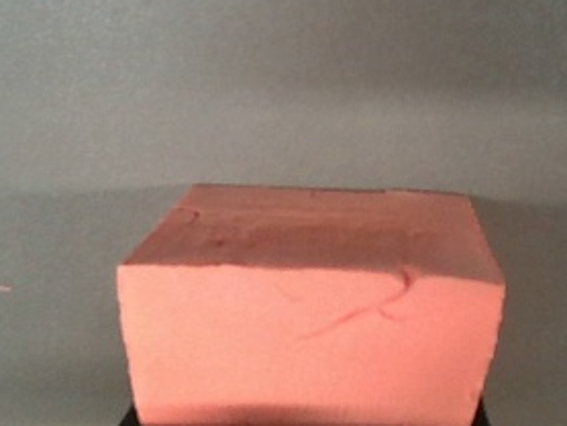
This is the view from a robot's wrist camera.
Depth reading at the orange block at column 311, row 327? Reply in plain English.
It's roughly 13.2 centimeters from the lens.
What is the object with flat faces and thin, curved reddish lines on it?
It is a salmon-pink block.
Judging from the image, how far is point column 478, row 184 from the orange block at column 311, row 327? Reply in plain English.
Close to 6.5 centimeters.
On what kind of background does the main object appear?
The block appears against a plain grey surface.
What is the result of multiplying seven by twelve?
Eighty-four
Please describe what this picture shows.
The picture shows a close view of a salmon-pink block with a few thin reddish marks on it, set against a plain grey surface.
